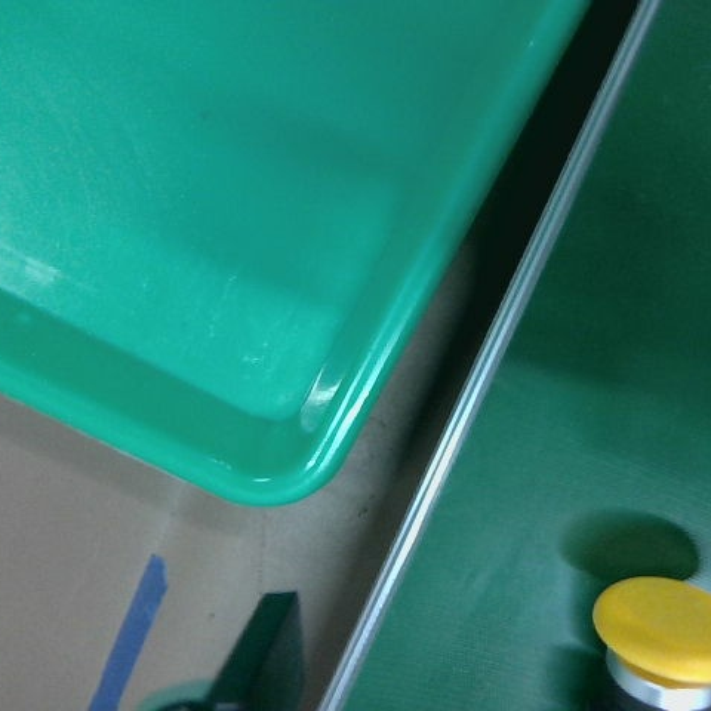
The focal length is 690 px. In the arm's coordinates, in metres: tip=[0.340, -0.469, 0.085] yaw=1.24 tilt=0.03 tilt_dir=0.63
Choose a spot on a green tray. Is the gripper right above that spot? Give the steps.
Green tray: pixel (233, 191)
Going straight down, the gripper lands at: (487, 513)
Error right in the image ≈ -0.080 m
Error up in the image ≈ 0.104 m
Image right, in the arm's axes = (cos(yaw), sin(yaw)) = (cos(1.24), sin(1.24)) = (0.325, 0.946)
Image up, in the arm's axes = (-sin(yaw), cos(yaw)) = (-0.946, 0.325)
Move = error right × image right + error up × image up = -0.080 × (0.325, 0.946) + 0.104 × (-0.946, 0.325) = (-0.124, -0.042) m
Target = tip + move = (0.340, -0.469) + (-0.124, -0.042) = (0.216, -0.511) m
Distance to move = √((-0.124)² + (-0.042)²) = 0.131 m
Lined up (within 0.02 m)? 0.131 ≥ 0.02, so no
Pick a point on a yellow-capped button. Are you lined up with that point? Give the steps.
Yellow-capped button: pixel (656, 622)
Going straight down, the gripper lands at: (487, 513)
Error right in the image ≈ 0.045 m
Error up in the image ≈ -0.021 m
Image right, in the arm's axes = (cos(yaw), sin(yaw)) = (cos(1.24), sin(1.24)) = (0.325, 0.946)
Image up, in the arm's axes = (-sin(yaw), cos(yaw)) = (-0.946, 0.325)
Move = error right × image right + error up × image up = 0.045 × (0.325, 0.946) + (-0.021) × (-0.946, 0.325) = (0.034, 0.036) m
Target = tip + move = (0.340, -0.469) + (0.034, 0.036) = (0.374, -0.433) m
Distance to move = √(0.034² + 0.036²) = 0.050 m
Lined up (within 0.02 m)? 0.050 ≥ 0.02, so no
